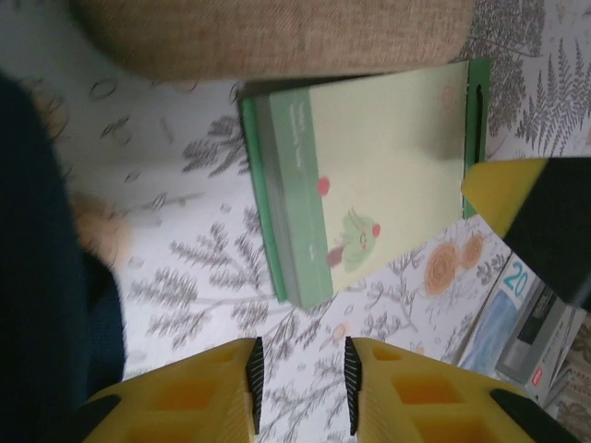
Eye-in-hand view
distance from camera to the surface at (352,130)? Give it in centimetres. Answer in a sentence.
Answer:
The range from the camera to the surface at (352,130) is 14.8 centimetres.
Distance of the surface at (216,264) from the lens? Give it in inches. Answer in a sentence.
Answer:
Seen from the camera, the surface at (216,264) lies at a depth of 5.7 inches.
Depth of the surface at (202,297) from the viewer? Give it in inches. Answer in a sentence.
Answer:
The surface at (202,297) has a depth from the camera of 5.7 inches.
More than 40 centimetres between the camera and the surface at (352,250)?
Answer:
no
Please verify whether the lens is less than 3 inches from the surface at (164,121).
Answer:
no
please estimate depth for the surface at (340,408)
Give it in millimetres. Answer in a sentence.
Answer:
Seen from the camera, the surface at (340,408) lies at a depth of 217 millimetres.
